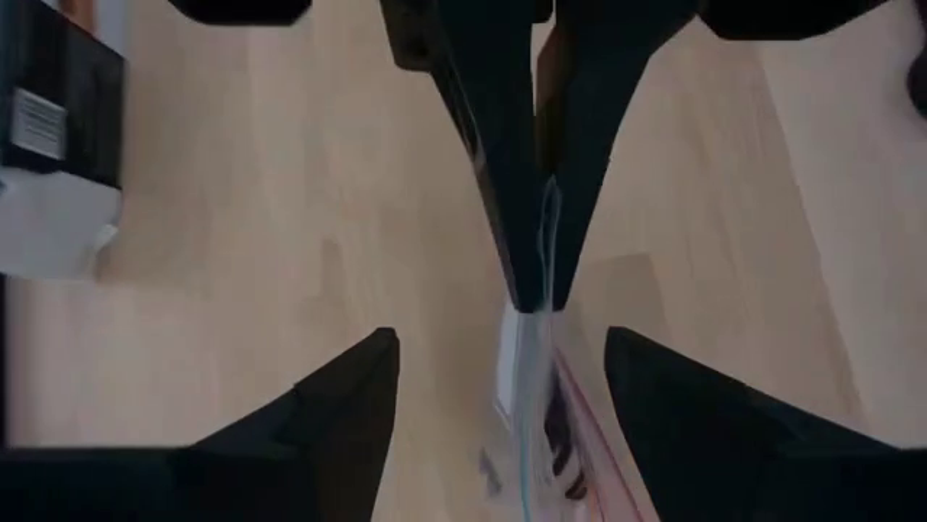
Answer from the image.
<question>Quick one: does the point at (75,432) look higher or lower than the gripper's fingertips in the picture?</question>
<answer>lower</answer>
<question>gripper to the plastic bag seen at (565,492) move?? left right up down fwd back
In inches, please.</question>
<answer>right 1.6, down 5.4, forward 3.6</answer>
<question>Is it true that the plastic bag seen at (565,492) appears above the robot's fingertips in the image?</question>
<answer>no</answer>
